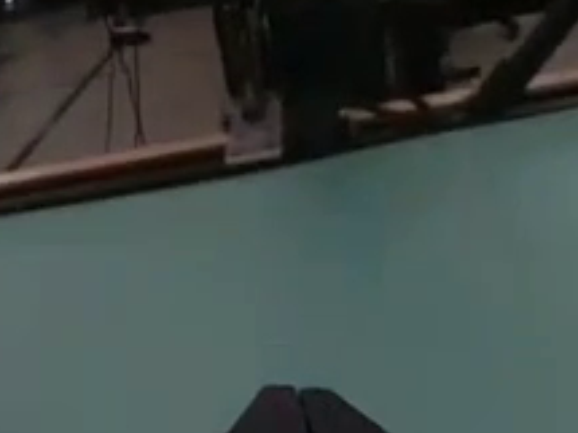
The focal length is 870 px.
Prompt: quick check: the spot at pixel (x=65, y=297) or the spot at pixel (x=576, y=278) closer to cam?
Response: the spot at pixel (x=576, y=278)

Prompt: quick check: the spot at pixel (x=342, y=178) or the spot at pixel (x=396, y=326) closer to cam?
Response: the spot at pixel (x=396, y=326)

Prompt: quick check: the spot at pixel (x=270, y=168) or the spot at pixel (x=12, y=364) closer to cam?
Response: the spot at pixel (x=12, y=364)

